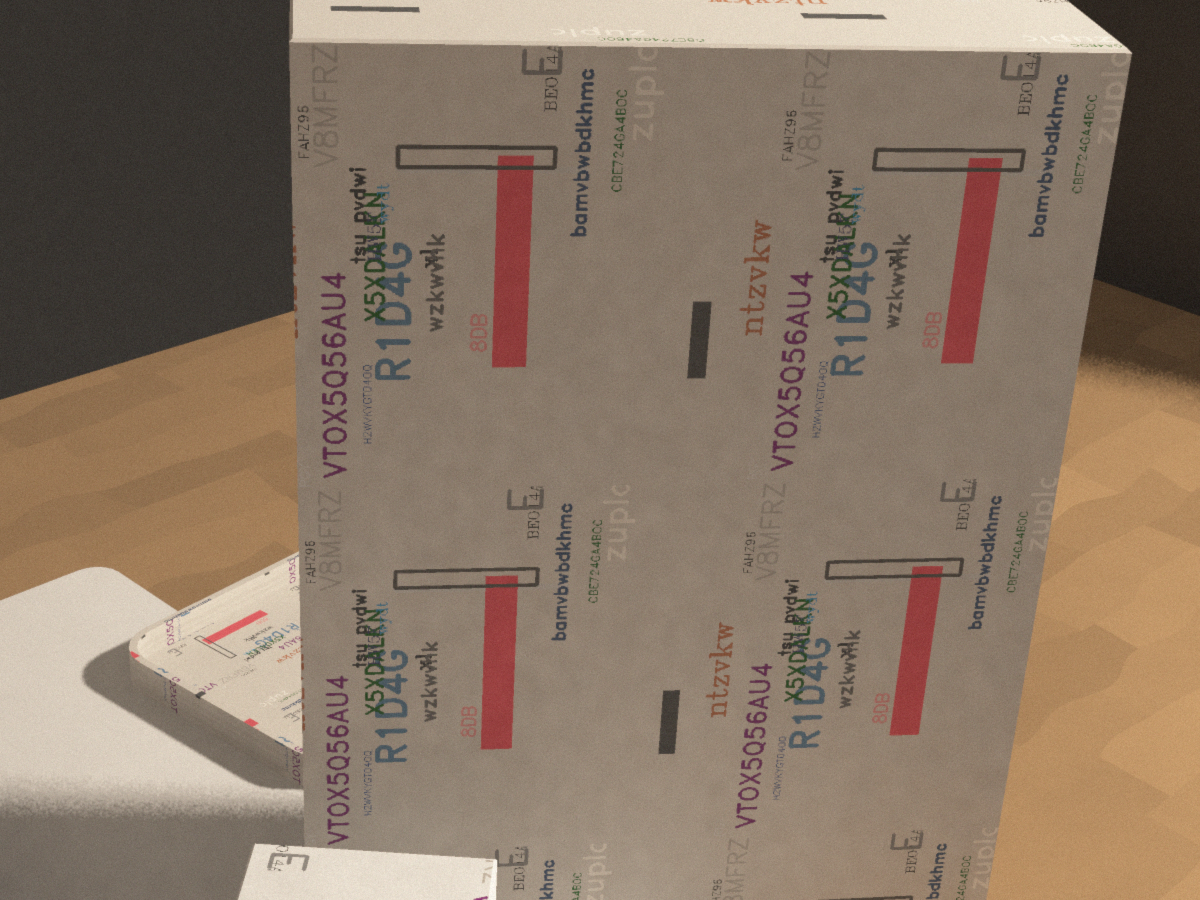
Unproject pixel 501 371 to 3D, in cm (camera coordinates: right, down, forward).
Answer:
(-2.5, -2.0, 51.1)

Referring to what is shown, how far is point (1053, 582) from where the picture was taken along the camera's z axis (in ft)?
2.661

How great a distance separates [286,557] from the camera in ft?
2.619

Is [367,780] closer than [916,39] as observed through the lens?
No

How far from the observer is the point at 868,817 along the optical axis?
591 millimetres

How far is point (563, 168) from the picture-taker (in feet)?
1.603

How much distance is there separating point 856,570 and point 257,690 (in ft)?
0.815

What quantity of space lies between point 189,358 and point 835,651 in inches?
18.93

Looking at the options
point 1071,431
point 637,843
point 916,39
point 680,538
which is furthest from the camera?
point 1071,431

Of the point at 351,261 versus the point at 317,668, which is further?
the point at 317,668

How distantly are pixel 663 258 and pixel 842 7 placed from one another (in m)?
0.080

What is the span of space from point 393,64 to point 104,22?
3.533 meters

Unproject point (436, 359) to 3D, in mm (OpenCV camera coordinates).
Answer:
(-41, -22, 507)

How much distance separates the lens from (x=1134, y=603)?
80.0cm

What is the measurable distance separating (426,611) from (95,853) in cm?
16.3

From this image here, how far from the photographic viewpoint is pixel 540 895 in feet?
1.930

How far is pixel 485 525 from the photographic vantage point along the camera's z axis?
530 mm

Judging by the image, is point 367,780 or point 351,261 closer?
point 351,261

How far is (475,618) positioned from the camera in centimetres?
54.3

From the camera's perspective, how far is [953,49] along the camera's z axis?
488 millimetres

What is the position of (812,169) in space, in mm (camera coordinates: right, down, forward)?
(52, -68, 497)

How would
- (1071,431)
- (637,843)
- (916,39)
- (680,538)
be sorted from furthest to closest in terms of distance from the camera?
(1071,431), (637,843), (680,538), (916,39)

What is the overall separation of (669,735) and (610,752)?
1.7 cm
